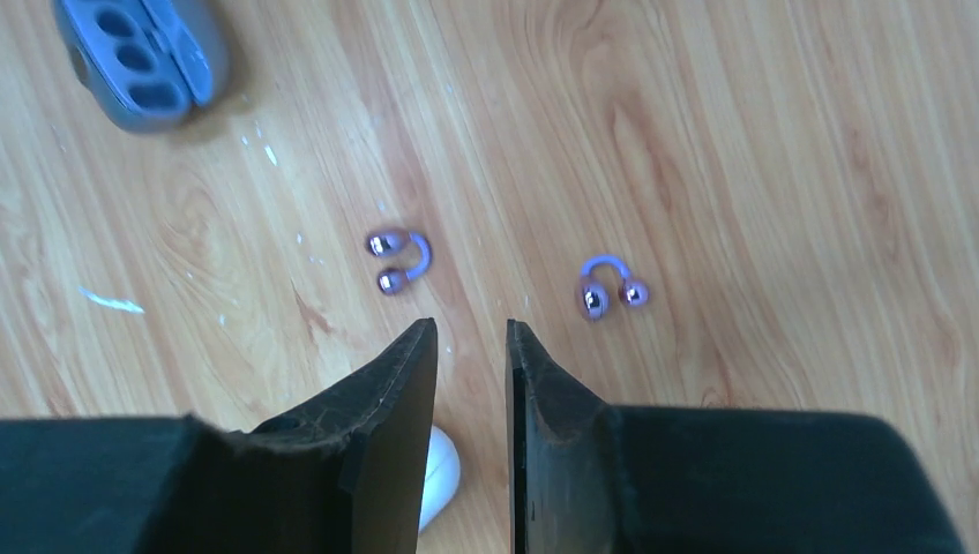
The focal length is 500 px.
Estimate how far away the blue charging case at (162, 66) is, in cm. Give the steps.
Physical span ≈ 5.9 cm
Edge pixels: (73, 66), (229, 66)
Apparent span = 229 - 73 = 156 px
Depth = focal length × physical span / apparent span = 500 × 5.9 / 156 = 18.9 cm
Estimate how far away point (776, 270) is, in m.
0.202
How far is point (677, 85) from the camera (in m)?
0.198
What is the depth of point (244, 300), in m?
0.226
